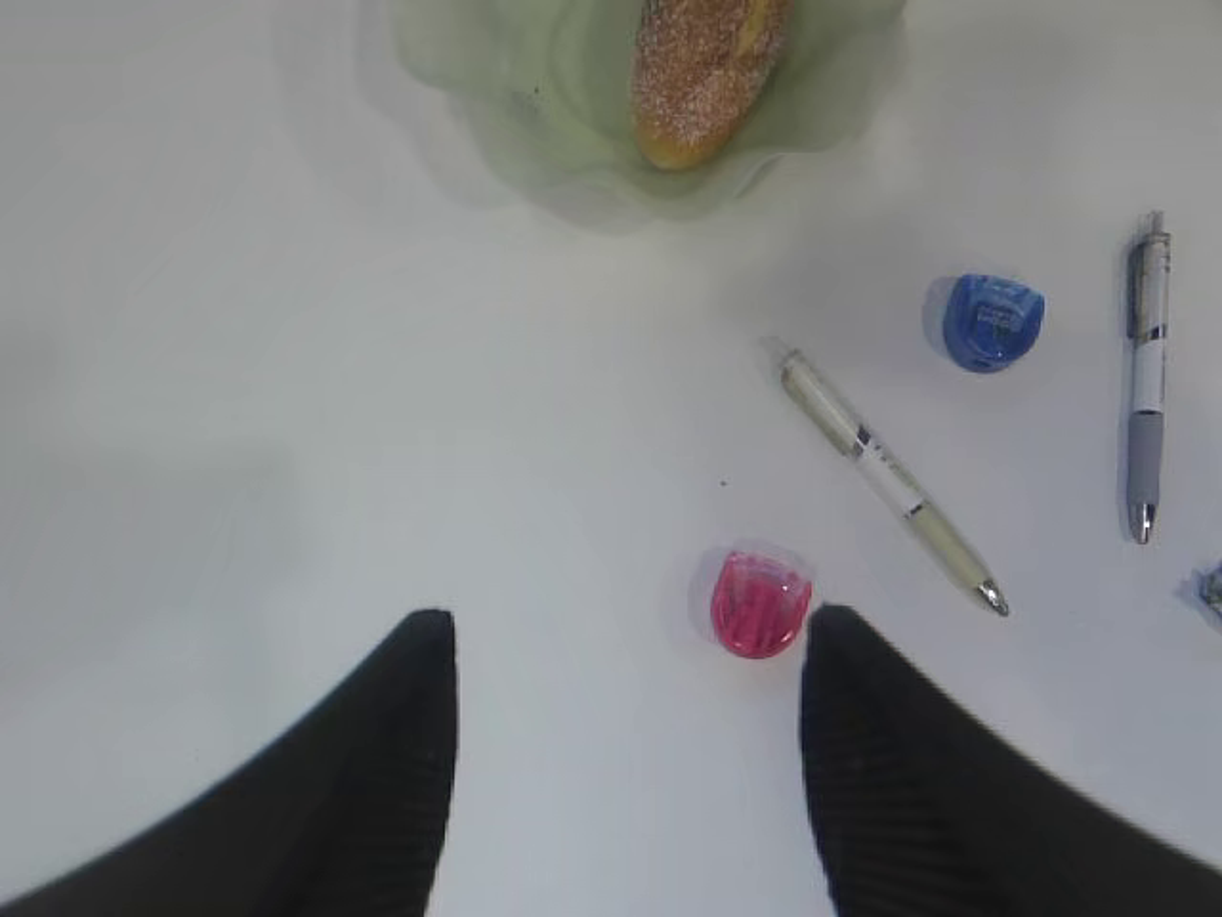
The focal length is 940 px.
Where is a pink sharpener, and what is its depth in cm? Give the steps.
Location: (762, 604)
Opposite edges: (742, 656), (774, 559)
Span in pixels = sqrt((774 - 742)^2 + (656 - 559)^2) = 102 px
Real span ≈ 4.3 cm
Depth = focal length * real span / span in pixels = 940 * 4.3 / 102 = 39.6 cm
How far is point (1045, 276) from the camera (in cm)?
42.5
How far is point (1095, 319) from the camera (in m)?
0.42
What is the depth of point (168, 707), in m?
0.39
